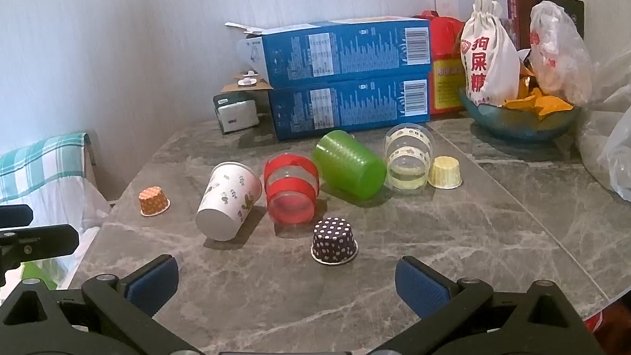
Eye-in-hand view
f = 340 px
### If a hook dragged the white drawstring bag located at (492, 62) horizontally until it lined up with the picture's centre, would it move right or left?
left

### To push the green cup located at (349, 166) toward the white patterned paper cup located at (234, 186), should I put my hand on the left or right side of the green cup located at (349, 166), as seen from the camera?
right

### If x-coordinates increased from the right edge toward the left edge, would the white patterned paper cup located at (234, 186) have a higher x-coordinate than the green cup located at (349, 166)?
yes

